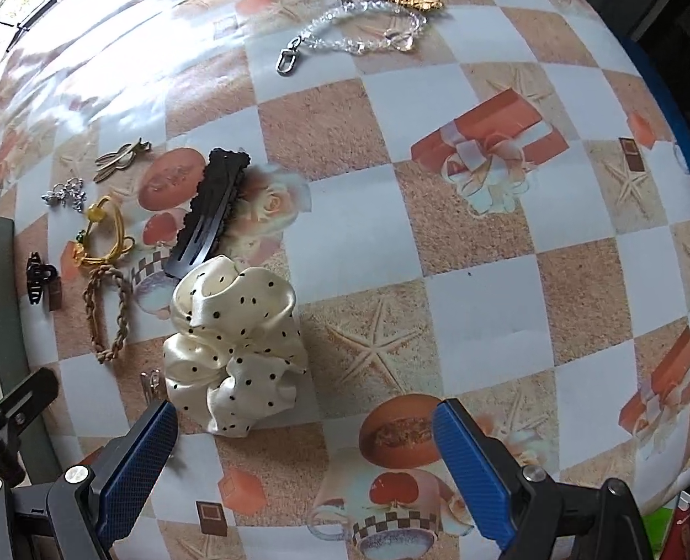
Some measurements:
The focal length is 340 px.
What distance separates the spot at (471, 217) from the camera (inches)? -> 7in.
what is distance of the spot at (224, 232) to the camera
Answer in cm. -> 18cm.
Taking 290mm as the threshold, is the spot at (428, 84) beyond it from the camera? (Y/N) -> N.
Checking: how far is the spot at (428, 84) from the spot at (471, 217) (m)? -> 0.09m.
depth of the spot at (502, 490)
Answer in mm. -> 65mm.
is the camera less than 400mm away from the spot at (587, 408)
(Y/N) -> Y.
